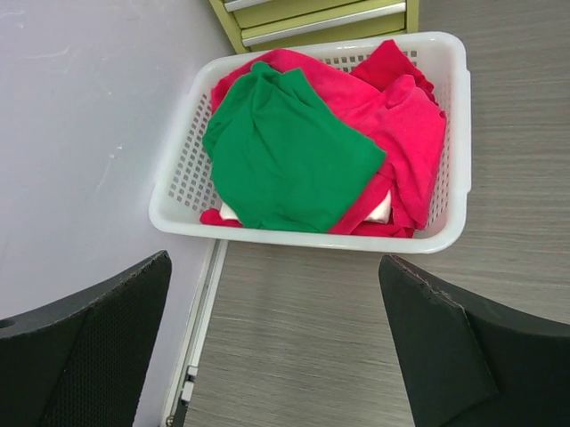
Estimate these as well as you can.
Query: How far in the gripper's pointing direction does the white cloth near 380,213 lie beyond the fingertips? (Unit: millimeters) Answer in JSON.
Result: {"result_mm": 163}
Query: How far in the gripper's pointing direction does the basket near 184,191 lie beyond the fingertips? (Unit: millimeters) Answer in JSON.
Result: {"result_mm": 237}
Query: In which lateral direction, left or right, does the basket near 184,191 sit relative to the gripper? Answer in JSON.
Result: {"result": "left"}
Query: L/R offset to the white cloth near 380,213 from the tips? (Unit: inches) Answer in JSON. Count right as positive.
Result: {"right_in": 4.3}
